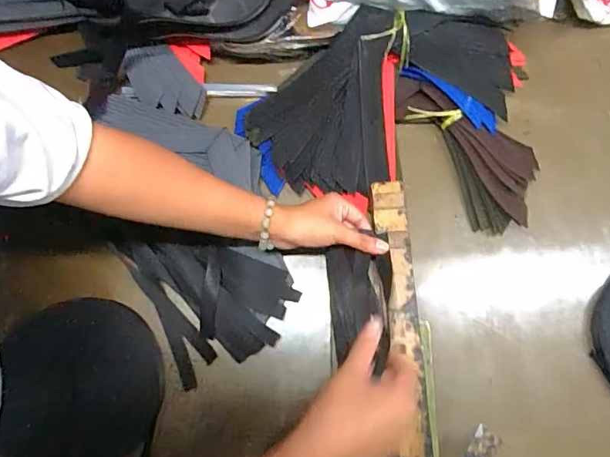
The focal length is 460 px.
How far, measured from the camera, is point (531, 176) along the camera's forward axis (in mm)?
554

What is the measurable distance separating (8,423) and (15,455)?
0.108 ft

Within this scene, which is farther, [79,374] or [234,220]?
[79,374]

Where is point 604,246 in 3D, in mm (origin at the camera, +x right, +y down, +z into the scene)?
(364, 21, 566)

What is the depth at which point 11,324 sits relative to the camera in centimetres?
52.3

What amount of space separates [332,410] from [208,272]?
25.0 cm

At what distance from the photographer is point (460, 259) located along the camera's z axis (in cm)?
55.7

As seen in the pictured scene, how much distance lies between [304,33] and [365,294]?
31.6cm

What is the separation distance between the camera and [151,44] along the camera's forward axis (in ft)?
1.925

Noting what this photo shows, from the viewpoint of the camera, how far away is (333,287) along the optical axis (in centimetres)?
51.8

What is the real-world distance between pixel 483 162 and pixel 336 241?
0.210 m

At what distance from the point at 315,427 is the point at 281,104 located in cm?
37.1

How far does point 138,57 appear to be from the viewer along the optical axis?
0.589 metres

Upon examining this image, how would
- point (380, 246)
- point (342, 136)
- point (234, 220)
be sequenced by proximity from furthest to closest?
point (342, 136), point (380, 246), point (234, 220)

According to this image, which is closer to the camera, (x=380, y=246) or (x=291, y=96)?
(x=380, y=246)

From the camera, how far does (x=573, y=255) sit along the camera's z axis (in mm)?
559

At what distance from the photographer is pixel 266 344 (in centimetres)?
53.3

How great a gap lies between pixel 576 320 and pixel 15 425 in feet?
2.059

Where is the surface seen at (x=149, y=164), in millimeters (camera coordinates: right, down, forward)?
(-132, -55, 391)

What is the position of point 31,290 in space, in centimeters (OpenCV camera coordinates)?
(-30.9, 6.9, 52.9)

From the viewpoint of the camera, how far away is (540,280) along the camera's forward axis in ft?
1.792

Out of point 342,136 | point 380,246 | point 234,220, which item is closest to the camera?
point 234,220
